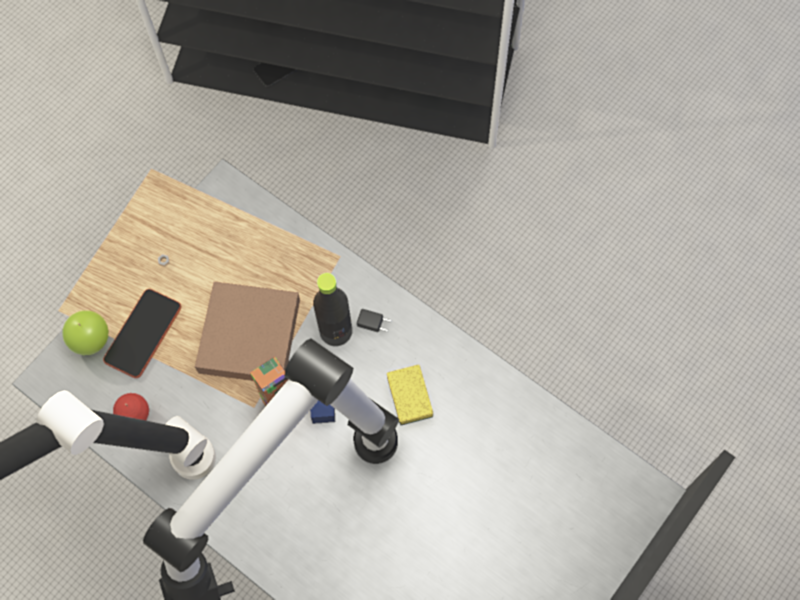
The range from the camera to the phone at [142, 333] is 2.09 m.
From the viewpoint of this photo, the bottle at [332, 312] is 1.94 m away.
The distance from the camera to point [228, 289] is 2.09 m.
